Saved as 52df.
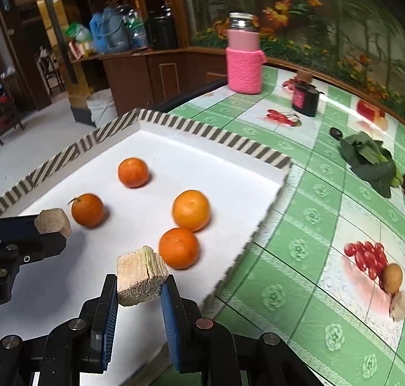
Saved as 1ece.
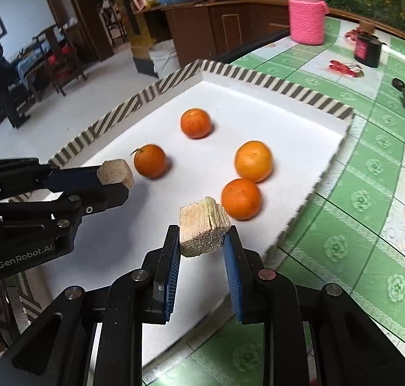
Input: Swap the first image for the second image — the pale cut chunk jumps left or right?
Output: Right.
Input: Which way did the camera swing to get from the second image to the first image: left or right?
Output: Right.
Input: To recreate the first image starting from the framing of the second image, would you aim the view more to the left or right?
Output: Right.
